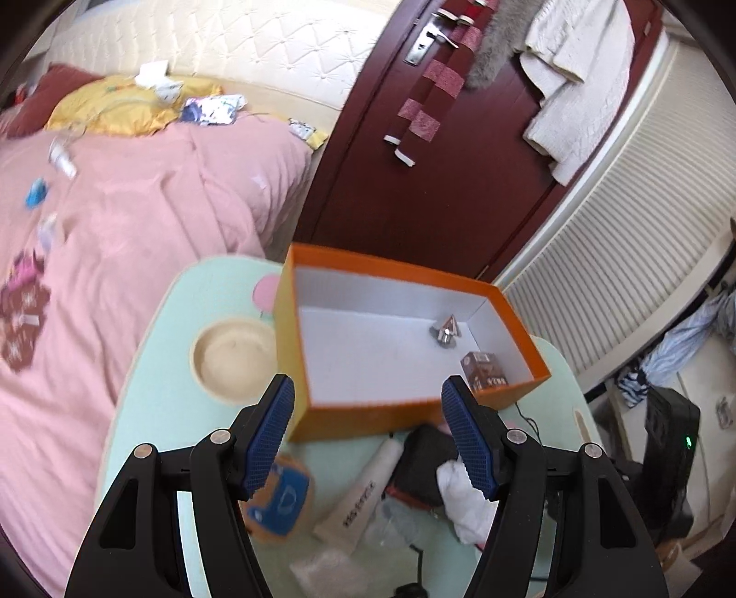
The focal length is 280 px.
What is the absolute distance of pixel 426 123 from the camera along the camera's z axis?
24.97 inches

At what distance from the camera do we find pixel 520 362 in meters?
0.267

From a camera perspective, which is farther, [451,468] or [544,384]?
[544,384]

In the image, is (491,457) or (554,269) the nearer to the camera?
(491,457)

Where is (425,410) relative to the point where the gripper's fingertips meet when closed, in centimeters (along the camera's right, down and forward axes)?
(3.8, 3.0, 3.6)

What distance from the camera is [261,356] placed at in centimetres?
22.0

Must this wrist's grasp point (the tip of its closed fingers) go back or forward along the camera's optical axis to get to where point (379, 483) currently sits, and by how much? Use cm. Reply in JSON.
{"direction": "forward", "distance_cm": 2.6}

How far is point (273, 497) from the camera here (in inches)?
4.55

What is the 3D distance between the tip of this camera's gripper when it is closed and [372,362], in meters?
0.117

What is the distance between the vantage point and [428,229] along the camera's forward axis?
0.981 metres

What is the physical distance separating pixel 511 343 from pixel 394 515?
0.217m

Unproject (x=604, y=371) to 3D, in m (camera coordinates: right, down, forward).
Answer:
(0.621, 0.167, 0.526)

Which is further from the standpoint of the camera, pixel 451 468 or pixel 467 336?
pixel 467 336

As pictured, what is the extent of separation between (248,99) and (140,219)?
65.0 centimetres

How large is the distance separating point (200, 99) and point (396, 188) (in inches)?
27.02

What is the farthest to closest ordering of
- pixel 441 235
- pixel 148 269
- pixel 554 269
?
pixel 441 235, pixel 554 269, pixel 148 269

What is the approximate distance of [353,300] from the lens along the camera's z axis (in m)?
0.262

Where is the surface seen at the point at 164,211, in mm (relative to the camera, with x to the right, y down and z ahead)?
(-279, -133, 304)

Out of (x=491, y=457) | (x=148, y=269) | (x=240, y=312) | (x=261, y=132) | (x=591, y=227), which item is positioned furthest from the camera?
(x=591, y=227)

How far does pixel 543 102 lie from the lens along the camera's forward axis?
1.847 feet

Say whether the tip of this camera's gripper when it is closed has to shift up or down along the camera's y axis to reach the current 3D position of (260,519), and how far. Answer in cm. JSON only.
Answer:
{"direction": "down", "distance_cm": 6.9}

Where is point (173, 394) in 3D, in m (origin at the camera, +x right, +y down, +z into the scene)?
(-0.131, 0.059, 0.153)

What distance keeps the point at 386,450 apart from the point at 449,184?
88.1 cm

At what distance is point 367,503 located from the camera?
0.475 ft

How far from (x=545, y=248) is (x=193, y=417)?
3.675 ft

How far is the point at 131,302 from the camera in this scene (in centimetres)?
22.6

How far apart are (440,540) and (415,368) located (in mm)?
159
